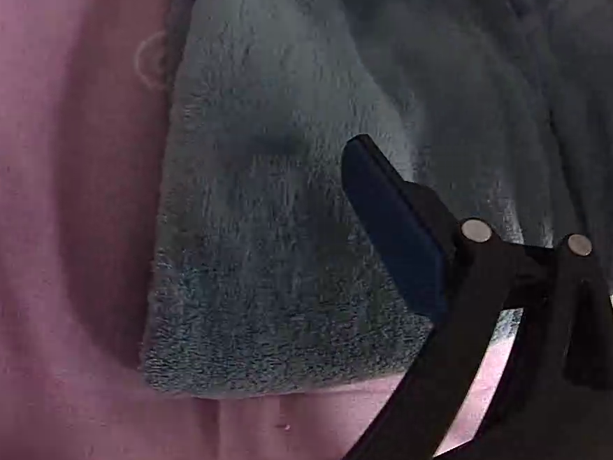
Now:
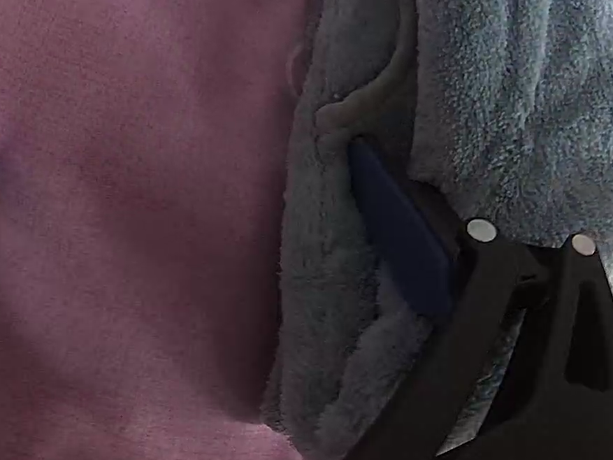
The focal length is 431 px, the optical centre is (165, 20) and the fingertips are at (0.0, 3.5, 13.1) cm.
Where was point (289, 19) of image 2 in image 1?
[142, 20]
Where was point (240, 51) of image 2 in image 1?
[92, 50]
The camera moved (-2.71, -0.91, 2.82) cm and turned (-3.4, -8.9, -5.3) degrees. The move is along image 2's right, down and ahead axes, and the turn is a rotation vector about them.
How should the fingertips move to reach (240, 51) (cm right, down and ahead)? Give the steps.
Same point in image 1: (92, 50)
Lens distortion: small
With the camera's turn undone = (92, 50) rotated by (3.4, 8.9, 5.3) degrees = (158, 20)
Parallax in x = 158 − 240 = -82 px
Pixels from centre = 158 − 165 = -7 px
Depth = (focal length × move right − pixels from centre × move ahead) / parallax = (431 × (-2.71) − (-7) × 2.82) / (-82) = (-1168.01 − (-19.74)) / (-82) = -1148.27 / (-82) = 14.0 cm
Right of the camera = (x − centre x) × depth / focal length = (240 − 165) × 14.0 / 431 = 2.4 cm
Down from the camera = (y − centre y) × depth / focal length = (51 − 20) × 14.0 / 431 = 1.0 cm
Offset = (right, down, depth) − fingertips = (2.4, 1.0, 14.0) − (0.0, 3.5, 13.1) = (2.4, -2.5, 0.9) cm
Would closing now pinch that exact spot? no
